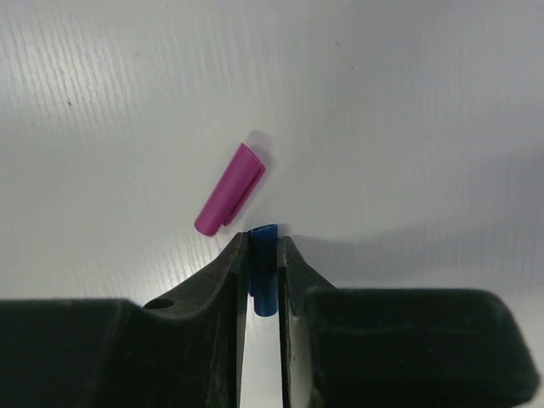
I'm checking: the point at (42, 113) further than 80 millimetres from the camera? yes
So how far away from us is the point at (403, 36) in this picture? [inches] roughly 5.2 inches
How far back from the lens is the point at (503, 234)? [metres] roughly 0.147 metres
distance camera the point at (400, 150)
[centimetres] roughly 14.1 centimetres
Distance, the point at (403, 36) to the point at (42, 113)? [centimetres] roughly 15.6 centimetres
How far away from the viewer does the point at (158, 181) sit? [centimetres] roughly 14.9 centimetres
